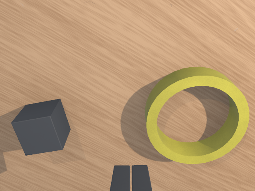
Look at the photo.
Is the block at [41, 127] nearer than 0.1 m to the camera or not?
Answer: no
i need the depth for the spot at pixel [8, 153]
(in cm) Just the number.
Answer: 28.4
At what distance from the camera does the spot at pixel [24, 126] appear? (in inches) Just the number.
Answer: 8.9
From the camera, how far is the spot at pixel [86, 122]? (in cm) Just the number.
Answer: 26.6
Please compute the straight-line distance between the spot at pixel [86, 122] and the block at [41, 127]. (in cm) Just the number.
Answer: 5.1
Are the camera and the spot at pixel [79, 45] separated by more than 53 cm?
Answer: no
